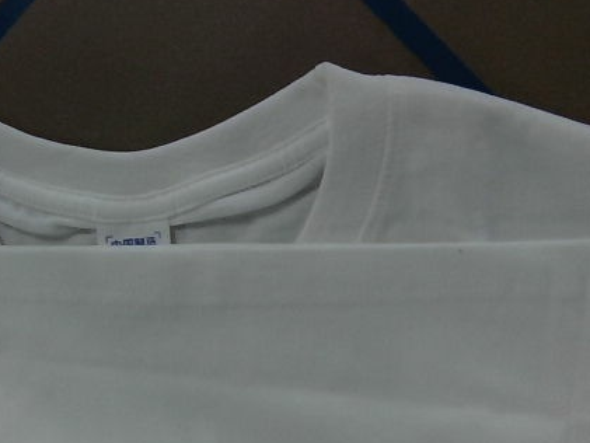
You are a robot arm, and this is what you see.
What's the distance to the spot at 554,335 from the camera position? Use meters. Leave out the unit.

0.238

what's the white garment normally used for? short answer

wearing on the upper body

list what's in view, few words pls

folded white t-shirt with neck label, brown surface with blue stripes

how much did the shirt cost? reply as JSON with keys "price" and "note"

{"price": null, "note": "can't tell the price from the photo"}

